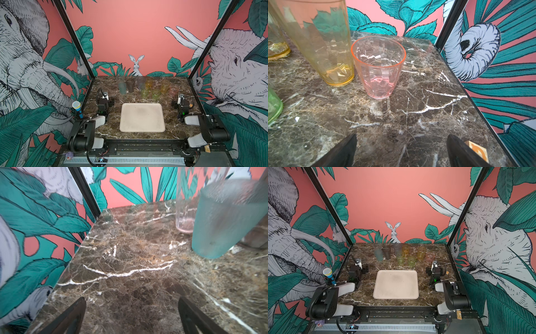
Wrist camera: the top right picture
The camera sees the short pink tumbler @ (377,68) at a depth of 126 mm.
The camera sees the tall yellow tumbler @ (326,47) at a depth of 135 mm.
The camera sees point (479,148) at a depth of 160 mm.
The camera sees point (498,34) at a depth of 252 mm.
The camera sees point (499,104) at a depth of 249 mm.
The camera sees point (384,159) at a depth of 139 mm.
